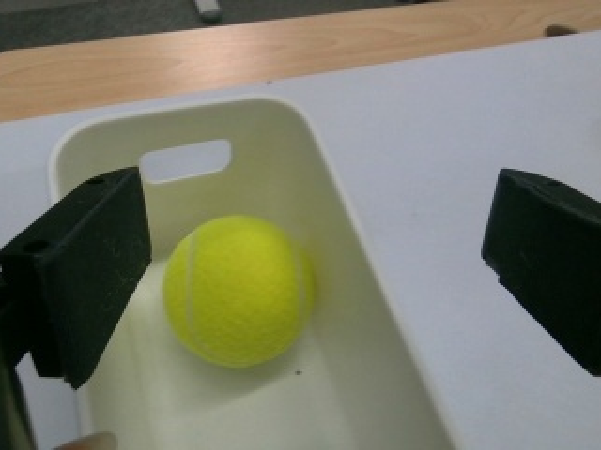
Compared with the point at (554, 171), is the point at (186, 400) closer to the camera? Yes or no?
yes
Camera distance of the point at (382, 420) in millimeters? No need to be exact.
Somewhere near 152 millimeters.
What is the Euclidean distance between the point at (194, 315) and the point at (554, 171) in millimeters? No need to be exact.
278 millimeters
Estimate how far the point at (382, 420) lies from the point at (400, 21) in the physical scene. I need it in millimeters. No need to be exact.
I get 388 millimeters.
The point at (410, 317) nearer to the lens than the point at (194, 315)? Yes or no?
no
